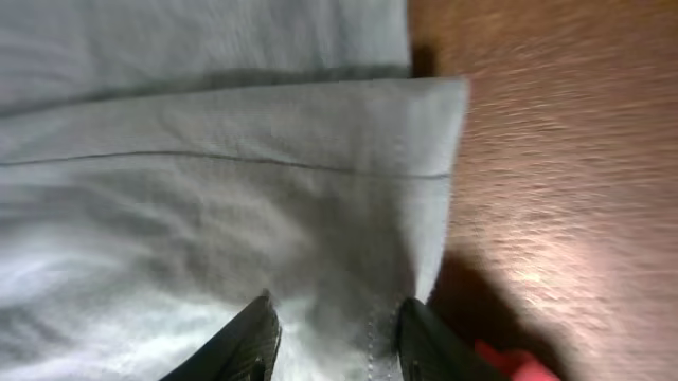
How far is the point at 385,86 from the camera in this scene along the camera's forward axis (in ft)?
0.285

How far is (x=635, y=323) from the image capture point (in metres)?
0.100

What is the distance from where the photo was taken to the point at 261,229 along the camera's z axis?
0.104 metres

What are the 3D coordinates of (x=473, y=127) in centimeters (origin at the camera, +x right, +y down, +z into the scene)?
(3.5, -1.6, 8.7)

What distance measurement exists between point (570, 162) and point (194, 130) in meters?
0.103

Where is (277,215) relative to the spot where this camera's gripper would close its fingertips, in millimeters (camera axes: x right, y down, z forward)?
(-17, -27, 8)

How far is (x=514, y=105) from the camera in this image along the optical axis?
83 mm

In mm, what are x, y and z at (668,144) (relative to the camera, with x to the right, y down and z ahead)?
(80, -11, 82)

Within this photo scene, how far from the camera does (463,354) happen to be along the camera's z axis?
0.063m

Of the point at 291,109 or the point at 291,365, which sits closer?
the point at 291,109

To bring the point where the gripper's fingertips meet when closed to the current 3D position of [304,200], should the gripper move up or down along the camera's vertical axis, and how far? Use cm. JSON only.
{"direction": "up", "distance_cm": 3.2}

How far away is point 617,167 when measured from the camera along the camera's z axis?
85mm

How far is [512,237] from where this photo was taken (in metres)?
0.096

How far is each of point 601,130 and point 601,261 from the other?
0.123 ft

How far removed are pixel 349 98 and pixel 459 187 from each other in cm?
3.8

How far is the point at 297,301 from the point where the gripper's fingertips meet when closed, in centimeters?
1.7

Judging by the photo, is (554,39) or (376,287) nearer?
(554,39)

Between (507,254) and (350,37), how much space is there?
0.074 m

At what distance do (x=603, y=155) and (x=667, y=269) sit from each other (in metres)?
0.039

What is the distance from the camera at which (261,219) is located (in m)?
0.103

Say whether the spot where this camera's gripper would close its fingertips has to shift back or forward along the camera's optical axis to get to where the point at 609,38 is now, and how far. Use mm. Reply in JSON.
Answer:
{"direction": "back", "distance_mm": 19}

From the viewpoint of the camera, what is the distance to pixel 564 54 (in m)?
0.078

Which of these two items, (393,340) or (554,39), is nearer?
(554,39)

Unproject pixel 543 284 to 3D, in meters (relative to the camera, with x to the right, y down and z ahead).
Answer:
(0.061, 0.028, 0.099)
